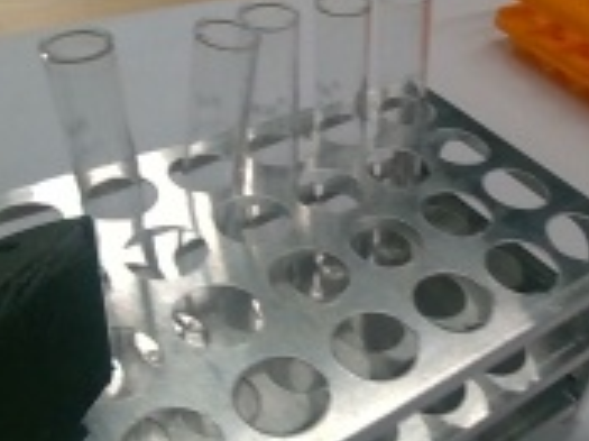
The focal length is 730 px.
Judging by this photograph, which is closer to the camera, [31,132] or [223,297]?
[223,297]

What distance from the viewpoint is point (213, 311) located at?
0.157m

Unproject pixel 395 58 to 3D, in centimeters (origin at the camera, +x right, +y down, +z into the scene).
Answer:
(3.0, -4.7, 21.2)

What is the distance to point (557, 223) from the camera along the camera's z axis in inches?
7.89

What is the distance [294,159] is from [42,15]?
1.030ft

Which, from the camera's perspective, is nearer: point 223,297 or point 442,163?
point 223,297

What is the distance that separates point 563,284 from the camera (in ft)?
0.560

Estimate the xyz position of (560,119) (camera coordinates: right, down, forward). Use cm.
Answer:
(14.1, -5.4, 37.4)

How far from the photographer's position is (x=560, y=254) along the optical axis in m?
0.178

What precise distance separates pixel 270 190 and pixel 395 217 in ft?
0.106

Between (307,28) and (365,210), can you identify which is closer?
(365,210)

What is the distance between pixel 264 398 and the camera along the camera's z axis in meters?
0.144

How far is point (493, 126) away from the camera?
363 millimetres

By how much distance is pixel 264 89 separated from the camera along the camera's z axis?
0.622 ft

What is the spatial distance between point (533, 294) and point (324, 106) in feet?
0.260

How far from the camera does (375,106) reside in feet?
0.743

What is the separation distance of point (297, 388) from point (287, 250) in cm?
3.6

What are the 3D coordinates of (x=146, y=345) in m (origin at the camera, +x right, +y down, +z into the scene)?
(-0.029, 0.025, 0.150)

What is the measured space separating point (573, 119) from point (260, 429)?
0.299 m

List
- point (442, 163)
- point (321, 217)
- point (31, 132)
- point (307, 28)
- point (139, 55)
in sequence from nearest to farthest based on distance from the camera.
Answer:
point (321, 217)
point (442, 163)
point (31, 132)
point (139, 55)
point (307, 28)

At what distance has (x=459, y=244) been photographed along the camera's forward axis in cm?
17.8

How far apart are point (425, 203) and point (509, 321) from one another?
0.043 m

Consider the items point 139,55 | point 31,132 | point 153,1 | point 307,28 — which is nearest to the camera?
point 31,132
